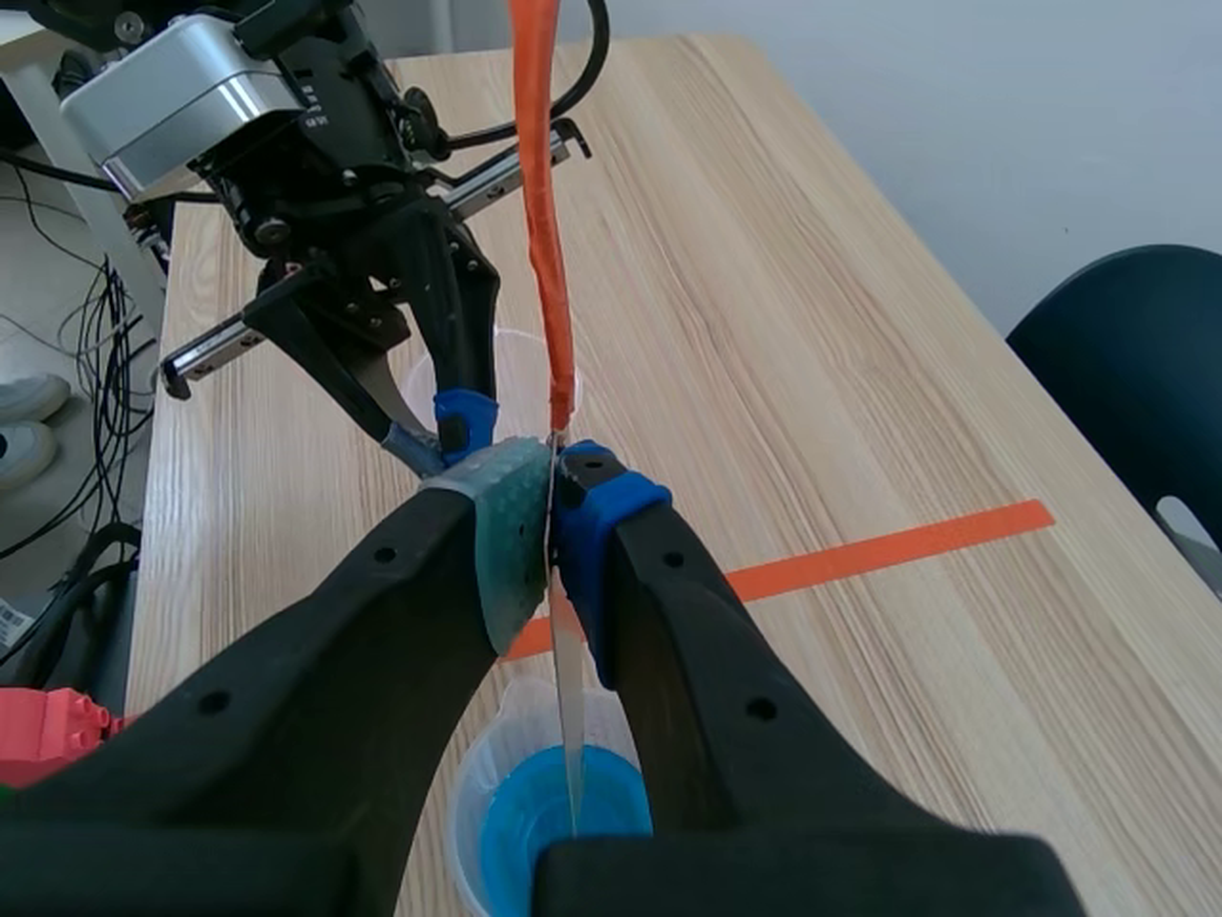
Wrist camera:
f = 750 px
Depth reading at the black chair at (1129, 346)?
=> 539 mm.
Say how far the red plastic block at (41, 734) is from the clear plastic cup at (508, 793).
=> 210 mm.
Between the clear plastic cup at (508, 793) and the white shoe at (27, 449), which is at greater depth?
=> The white shoe.
